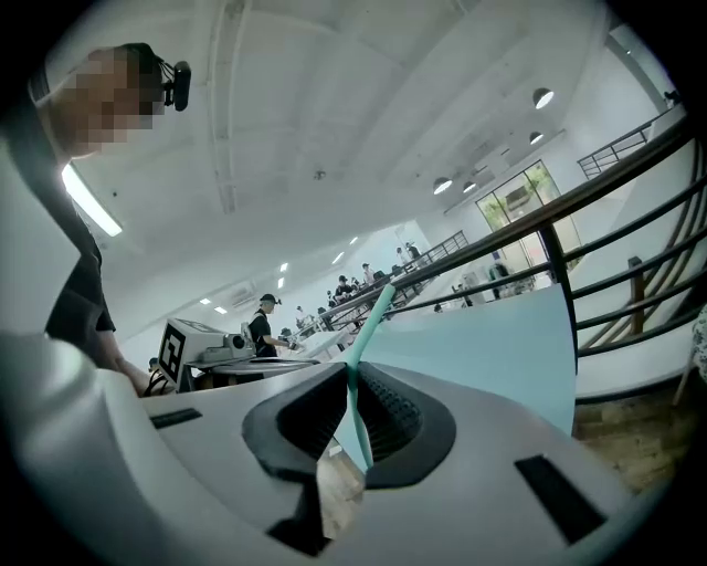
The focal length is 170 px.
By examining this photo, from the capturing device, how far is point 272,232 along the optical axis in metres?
2.96

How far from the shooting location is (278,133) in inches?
74.53

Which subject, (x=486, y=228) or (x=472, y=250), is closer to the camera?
(x=472, y=250)

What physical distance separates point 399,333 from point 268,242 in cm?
284.5

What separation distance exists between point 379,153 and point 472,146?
3.51m

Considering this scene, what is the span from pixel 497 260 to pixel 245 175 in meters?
8.02

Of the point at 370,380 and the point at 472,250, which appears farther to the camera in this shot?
the point at 472,250

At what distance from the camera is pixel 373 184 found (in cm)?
438.2

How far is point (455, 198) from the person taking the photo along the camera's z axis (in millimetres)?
5365

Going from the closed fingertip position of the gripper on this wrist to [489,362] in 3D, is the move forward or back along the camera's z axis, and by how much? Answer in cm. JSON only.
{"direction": "forward", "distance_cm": 27.5}

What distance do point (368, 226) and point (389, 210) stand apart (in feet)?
3.43

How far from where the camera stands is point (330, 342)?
1970 millimetres

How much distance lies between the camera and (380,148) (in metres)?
3.22

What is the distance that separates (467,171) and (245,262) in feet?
23.75

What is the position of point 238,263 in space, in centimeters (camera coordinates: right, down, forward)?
(-199.0, -28.8, 258.2)

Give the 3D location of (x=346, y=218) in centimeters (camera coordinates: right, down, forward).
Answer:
(-12.5, -148.3, 384.9)

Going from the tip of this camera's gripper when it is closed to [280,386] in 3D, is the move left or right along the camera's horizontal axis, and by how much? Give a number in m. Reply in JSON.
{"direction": "left", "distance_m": 0.029}

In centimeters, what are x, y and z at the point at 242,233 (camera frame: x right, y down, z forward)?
(-198.9, -84.4, 266.1)

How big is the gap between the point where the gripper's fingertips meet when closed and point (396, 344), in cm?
89.7

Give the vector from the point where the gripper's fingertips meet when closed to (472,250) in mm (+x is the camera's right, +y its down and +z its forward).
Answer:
(631, -206, 636)

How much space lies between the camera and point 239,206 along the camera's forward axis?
103.43 inches

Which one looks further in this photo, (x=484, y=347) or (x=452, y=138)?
(x=452, y=138)

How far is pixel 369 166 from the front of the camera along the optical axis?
12.050 ft

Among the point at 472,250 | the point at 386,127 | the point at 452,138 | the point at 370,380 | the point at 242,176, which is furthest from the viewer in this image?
the point at 452,138

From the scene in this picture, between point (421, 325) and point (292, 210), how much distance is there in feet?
10.72

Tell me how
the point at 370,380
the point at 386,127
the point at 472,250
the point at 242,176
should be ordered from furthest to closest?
the point at 386,127 → the point at 242,176 → the point at 472,250 → the point at 370,380

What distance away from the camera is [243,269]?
263.0 centimetres
